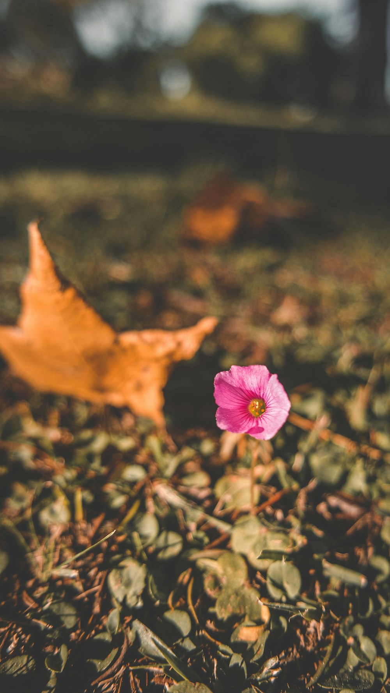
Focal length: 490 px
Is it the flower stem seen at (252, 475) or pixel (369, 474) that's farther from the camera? Pixel (369, 474).
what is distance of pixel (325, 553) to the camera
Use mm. 130mm.
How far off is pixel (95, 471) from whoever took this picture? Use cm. 15.5cm.
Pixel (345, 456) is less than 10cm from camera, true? No.
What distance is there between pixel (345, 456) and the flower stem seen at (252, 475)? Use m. 0.043m.
